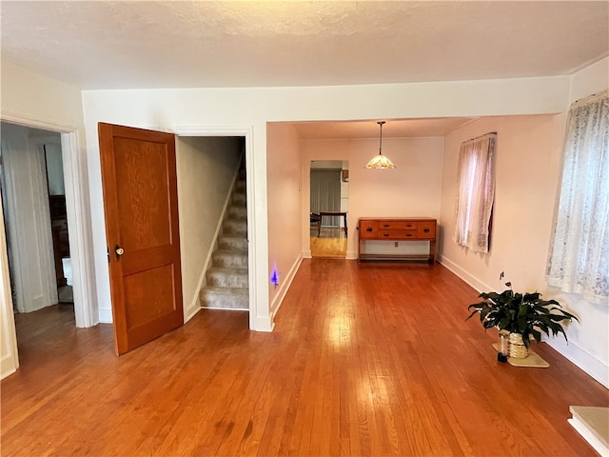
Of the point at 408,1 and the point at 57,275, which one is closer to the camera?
the point at 408,1

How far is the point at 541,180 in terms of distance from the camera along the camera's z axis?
3100 mm

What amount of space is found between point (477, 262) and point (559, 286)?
2051 mm

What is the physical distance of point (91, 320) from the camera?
3.43 m

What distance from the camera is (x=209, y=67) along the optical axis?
2.51 meters

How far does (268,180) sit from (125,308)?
172cm

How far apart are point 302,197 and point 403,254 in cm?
232

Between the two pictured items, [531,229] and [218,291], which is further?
[218,291]

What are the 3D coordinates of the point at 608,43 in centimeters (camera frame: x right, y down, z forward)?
(195, -119, 213)

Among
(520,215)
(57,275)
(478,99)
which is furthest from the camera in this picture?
(57,275)

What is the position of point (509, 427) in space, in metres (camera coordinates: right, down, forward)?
(1.22, 1.18, 1.97)

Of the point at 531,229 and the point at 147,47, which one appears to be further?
the point at 531,229

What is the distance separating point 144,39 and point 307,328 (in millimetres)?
2742

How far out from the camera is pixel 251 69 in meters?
2.57

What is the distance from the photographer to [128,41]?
2.06m

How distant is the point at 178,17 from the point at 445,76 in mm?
2070

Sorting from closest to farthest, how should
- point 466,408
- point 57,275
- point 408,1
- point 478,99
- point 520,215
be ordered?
point 408,1 → point 466,408 → point 478,99 → point 520,215 → point 57,275

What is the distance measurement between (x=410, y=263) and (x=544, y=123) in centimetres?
360

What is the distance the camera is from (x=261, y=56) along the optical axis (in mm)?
2303

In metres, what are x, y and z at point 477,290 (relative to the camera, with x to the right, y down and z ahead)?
(2.38, 0.86, 4.57)

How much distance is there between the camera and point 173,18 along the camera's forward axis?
5.82ft

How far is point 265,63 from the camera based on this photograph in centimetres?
243

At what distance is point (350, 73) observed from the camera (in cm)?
263
